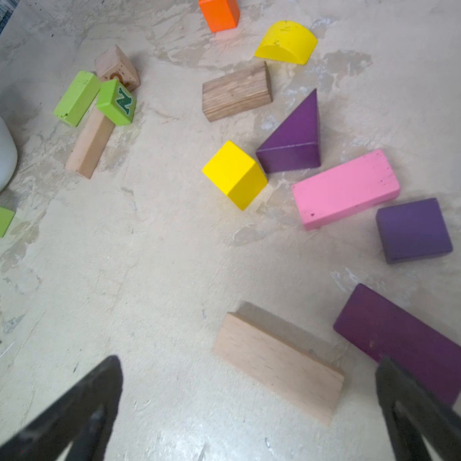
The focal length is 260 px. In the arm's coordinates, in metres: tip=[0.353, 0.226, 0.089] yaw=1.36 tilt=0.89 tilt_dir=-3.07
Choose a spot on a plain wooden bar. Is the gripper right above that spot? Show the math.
Plain wooden bar: pixel (286, 368)
Where the gripper would land: (285, 363)
Error right in the image ≈ 0.000 m
Error up in the image ≈ -0.003 m
Image right, in the arm's axes = (cos(yaw), sin(yaw)) = (cos(1.36), sin(1.36)) = (0.209, 0.978)
Image up, in the arm's axes = (-sin(yaw), cos(yaw)) = (-0.978, 0.209)
Move = error right * image right + error up * image up = 0.000 * (0.209, 0.978) + (-0.003) * (-0.978, 0.209) = (0.003, -0.001) m
Target = tip + move = (0.353, 0.226) + (0.003, -0.001) = (0.356, 0.225) m
Distance to move = sqrt(0.003^2 + (-0.001)^2) = 0.003 m
Lined up (within 0.02 m)? 0.003 < 0.02, so yes
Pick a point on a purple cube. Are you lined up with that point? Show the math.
Purple cube: pixel (413, 234)
Where the gripper would land: (285, 363)
Error right in the image ≈ 0.076 m
Error up in the image ≈ 0.063 m
Image right, in the arm's axes = (cos(yaw), sin(yaw)) = (cos(1.36), sin(1.36)) = (0.209, 0.978)
Image up, in the arm's axes = (-sin(yaw), cos(yaw)) = (-0.978, 0.209)
Move = error right * image right + error up * image up = 0.076 * (0.209, 0.978) + 0.063 * (-0.978, 0.209) = (-0.046, 0.087) m
Target = tip + move = (0.353, 0.226) + (-0.046, 0.087) = (0.307, 0.313) m
Distance to move = sqrt((-0.046)^2 + 0.087^2) = 0.098 m
Lined up (within 0.02 m)? 0.098 >= 0.02, so no
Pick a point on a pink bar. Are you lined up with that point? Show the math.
Pink bar: pixel (355, 186)
Where the gripper would land: (285, 363)
Error right in the image ≈ 0.050 m
Error up in the image ≈ 0.097 m
Image right, in the arm's axes = (cos(yaw), sin(yaw)) = (cos(1.36), sin(1.36)) = (0.209, 0.978)
Image up, in the arm's axes = (-sin(yaw), cos(yaw)) = (-0.978, 0.209)
Move = error right * image right + error up * image up = 0.050 * (0.209, 0.978) + 0.097 * (-0.978, 0.209) = (-0.084, 0.069) m
Target = tip + move = (0.353, 0.226) + (-0.084, 0.069) = (0.269, 0.295) m
Distance to move = sqrt((-0.084)^2 + 0.069^2) = 0.109 m
Lined up (within 0.02 m)? 0.109 >= 0.02, so no
